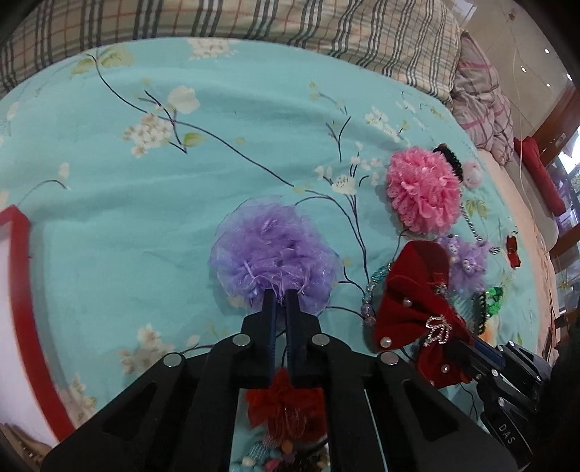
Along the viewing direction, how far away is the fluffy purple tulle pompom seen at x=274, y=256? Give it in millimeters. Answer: 130 millimeters
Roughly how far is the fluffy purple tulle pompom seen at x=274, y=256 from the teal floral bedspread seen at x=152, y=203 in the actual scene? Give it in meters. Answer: 0.098 meters
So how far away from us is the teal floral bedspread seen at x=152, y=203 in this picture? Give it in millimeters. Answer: 144 millimeters
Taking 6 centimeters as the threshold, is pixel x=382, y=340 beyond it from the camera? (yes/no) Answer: yes
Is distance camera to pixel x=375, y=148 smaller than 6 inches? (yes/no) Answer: no
